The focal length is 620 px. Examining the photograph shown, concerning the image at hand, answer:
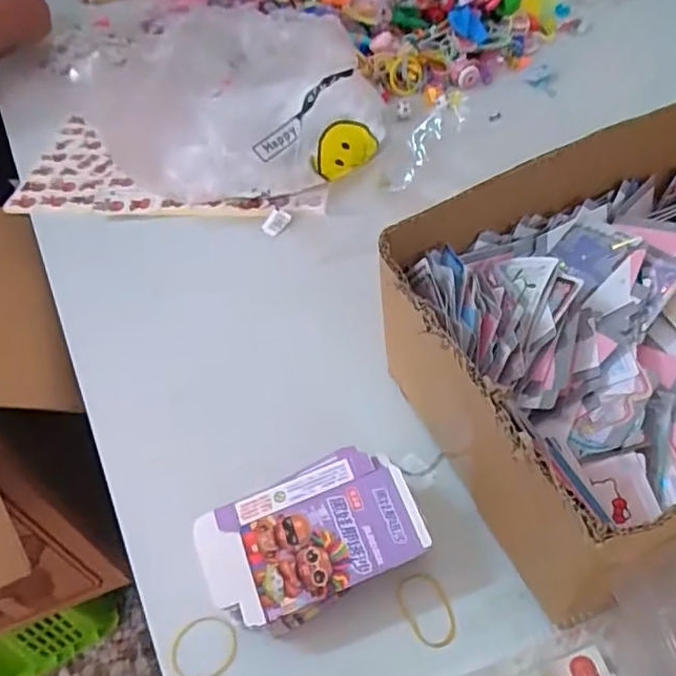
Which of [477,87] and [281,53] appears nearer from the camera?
[281,53]

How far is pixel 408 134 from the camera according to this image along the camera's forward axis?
2.597 ft

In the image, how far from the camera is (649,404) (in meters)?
0.413

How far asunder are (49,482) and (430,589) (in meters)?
0.554

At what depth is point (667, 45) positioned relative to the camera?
1.023 m

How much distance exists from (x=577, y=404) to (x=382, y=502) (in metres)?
0.154

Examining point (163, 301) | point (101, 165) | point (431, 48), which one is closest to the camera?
point (163, 301)

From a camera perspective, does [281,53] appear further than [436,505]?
Yes

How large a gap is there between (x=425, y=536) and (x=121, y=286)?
0.492 meters

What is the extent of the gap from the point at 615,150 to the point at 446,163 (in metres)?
0.270

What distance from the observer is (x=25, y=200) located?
787 millimetres

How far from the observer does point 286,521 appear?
1.434 feet

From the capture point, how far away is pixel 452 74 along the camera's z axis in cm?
87.1

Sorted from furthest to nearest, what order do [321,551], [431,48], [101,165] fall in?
[431,48], [101,165], [321,551]

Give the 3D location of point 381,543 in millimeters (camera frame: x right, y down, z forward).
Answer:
(30, 140, 423)

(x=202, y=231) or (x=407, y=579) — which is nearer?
(x=407, y=579)

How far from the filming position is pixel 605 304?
0.457m

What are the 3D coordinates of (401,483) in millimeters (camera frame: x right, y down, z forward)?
(46, 105, 444)

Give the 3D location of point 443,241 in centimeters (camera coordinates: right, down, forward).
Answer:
(8.4, -7.7, 48.7)

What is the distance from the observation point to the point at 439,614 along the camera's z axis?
0.429m

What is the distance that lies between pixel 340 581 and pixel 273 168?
0.484 m

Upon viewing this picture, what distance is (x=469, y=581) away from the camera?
0.451 metres

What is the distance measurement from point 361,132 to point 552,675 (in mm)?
610
